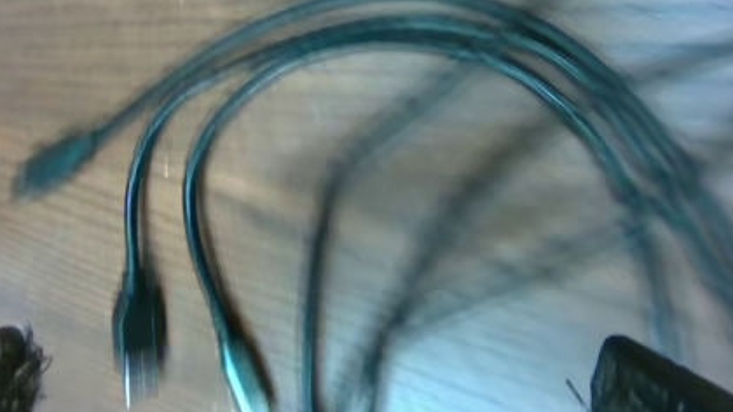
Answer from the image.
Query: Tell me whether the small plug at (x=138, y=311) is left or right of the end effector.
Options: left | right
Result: left
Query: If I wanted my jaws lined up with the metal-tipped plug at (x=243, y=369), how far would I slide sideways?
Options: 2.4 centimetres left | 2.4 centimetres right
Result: 2.4 centimetres left
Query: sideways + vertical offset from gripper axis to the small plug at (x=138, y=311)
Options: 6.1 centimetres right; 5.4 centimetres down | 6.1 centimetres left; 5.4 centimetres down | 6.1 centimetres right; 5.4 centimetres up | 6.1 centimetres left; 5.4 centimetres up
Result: 6.1 centimetres left; 5.4 centimetres down
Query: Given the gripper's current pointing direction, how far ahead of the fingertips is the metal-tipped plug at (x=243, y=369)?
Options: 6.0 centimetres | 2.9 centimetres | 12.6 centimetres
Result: 6.0 centimetres
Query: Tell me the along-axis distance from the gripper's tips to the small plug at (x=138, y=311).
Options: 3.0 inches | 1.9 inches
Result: 3.0 inches
